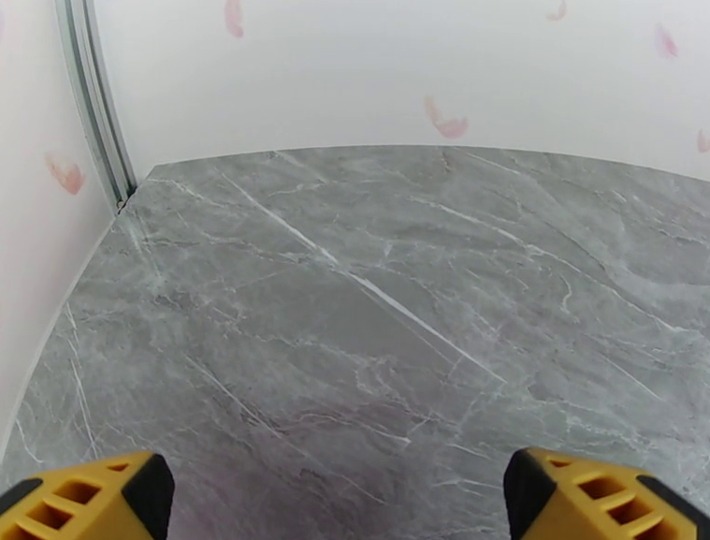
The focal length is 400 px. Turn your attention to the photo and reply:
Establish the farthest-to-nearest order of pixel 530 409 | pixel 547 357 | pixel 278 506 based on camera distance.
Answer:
pixel 547 357
pixel 530 409
pixel 278 506

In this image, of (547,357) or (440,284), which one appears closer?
(547,357)

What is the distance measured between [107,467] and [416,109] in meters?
0.427

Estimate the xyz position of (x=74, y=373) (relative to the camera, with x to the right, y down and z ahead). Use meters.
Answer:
(-0.195, 0.070, 0.211)

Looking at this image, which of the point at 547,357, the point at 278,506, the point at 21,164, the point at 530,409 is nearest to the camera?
the point at 278,506

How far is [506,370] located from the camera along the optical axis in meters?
0.216

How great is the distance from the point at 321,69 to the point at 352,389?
325mm

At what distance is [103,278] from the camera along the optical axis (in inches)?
11.16

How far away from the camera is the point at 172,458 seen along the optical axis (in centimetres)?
17.6

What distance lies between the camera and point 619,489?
0.060m

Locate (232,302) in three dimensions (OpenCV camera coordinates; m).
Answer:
(-0.084, 0.022, 0.261)

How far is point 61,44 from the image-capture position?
26.3cm

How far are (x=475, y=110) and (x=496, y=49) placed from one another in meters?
0.081

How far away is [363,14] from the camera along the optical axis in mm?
335

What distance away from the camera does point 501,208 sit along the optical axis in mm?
342

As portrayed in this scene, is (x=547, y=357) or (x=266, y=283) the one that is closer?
(x=547, y=357)

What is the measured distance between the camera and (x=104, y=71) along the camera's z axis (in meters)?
0.334

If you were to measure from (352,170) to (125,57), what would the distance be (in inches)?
11.75

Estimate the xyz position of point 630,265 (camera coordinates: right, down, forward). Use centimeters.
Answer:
(24.7, -0.7, 28.3)

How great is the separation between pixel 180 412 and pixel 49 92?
34.7cm

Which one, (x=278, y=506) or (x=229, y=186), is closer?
(x=278, y=506)

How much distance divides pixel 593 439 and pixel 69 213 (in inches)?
19.52

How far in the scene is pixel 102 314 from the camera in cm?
25.2
